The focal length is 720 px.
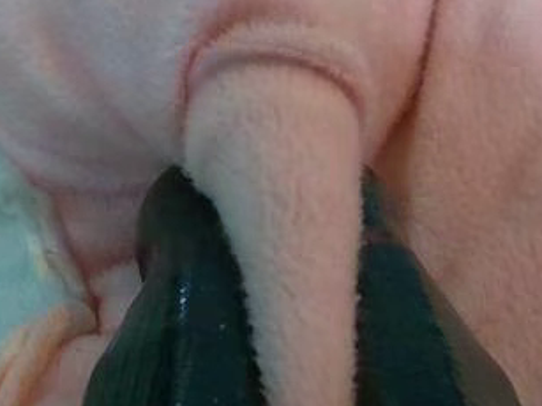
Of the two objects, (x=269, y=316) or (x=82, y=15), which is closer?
(x=269, y=316)

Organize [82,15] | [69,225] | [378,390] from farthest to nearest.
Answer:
[69,225] → [82,15] → [378,390]

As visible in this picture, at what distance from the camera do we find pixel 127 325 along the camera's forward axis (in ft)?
0.215

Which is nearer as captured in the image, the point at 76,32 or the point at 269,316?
the point at 269,316

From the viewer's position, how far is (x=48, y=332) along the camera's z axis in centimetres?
10.1

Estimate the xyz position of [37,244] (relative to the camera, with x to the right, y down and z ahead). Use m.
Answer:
(-0.037, 0.007, 0.113)

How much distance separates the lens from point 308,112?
0.066 metres

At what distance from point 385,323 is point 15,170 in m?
0.071

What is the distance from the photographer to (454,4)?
10.8cm

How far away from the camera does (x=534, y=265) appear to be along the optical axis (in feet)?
0.287

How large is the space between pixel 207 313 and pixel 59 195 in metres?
0.057

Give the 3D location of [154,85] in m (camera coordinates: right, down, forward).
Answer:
(-0.013, -0.012, 0.076)

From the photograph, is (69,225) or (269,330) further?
(69,225)

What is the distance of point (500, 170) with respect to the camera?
0.094m

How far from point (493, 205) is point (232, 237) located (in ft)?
0.138

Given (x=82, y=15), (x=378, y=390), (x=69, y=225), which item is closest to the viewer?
(x=378, y=390)

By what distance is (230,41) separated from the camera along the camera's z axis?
0.070 m

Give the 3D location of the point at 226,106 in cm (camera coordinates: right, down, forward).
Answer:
(-0.4, -0.9, 6.8)

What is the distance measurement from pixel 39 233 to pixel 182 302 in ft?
0.194

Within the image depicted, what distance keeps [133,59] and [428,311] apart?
0.132ft

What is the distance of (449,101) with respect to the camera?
10.2cm

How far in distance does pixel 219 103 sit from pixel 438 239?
0.126ft

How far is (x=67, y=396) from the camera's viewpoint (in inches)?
3.55
